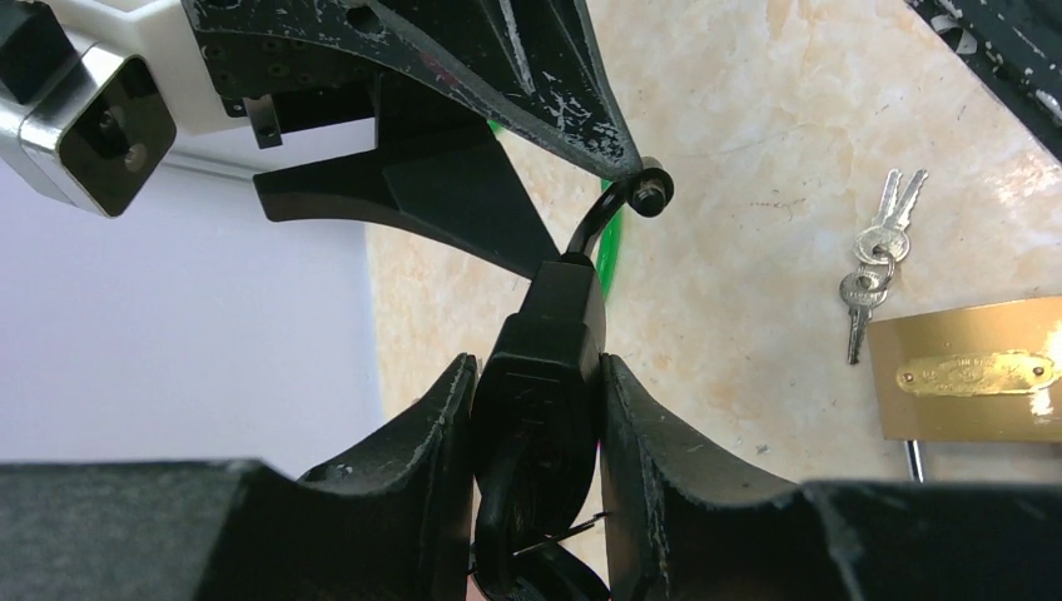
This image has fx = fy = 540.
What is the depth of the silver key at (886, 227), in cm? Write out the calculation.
True size ≈ 4.2 cm
Endpoints: (877, 264), (900, 175)
Apparent size = √((900 - 877)² + (264 - 175)²) = 92 px
Depth = focal length · true size / apparent size = 540 · 4.2 / 92 = 24.7 cm
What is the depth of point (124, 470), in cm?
3.4
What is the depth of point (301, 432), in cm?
70.8
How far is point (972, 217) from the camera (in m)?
0.219
